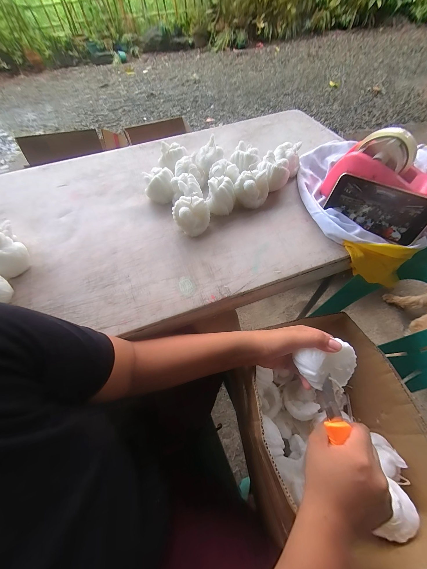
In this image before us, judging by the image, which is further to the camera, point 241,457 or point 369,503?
point 241,457

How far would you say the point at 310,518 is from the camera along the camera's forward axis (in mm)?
220

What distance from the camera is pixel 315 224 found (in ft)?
1.341

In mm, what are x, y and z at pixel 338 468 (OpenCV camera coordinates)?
(135, 199, 224)

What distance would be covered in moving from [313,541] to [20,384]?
31.3cm

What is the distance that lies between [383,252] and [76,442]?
1.619 feet

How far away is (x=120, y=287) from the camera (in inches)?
13.91

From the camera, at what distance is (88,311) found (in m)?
0.334

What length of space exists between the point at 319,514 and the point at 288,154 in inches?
22.66

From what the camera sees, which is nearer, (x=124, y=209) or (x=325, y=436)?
(x=325, y=436)

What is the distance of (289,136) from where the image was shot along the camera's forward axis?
0.601m

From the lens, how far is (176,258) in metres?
0.379

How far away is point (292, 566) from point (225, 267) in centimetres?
35.3

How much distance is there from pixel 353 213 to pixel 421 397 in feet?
3.147

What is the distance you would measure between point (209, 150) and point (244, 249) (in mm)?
254

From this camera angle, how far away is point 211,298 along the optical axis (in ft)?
1.110

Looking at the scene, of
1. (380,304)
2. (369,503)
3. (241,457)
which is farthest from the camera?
(380,304)

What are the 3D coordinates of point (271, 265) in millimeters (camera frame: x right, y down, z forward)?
(103, -34, 367)

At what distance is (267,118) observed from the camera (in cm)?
66.8

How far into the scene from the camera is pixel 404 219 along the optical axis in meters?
0.343

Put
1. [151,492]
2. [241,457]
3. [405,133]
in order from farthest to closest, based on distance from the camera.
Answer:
[241,457] > [405,133] > [151,492]

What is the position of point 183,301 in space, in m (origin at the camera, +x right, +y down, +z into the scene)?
(-0.049, 0.028, 0.337)

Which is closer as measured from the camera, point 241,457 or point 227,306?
point 227,306
